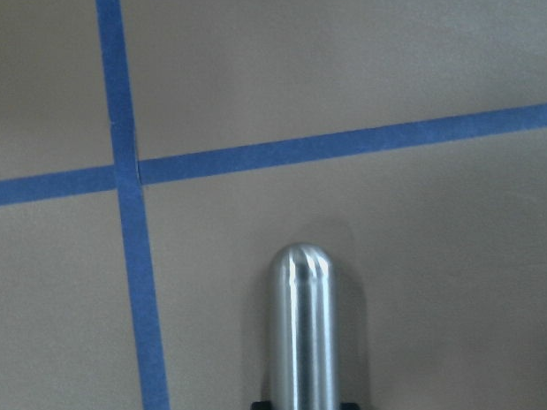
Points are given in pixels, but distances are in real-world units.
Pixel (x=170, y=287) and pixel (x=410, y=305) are 0.09 metres apart.
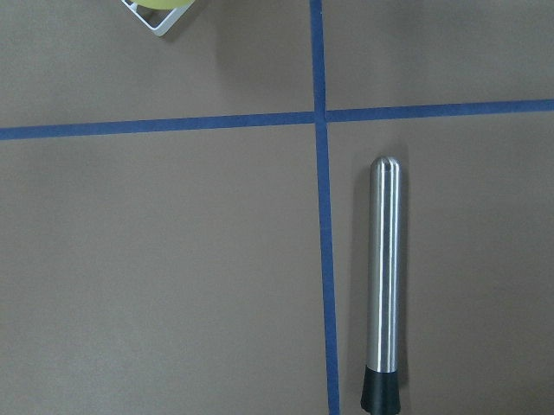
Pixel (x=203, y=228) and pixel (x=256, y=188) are 0.06 metres apart.
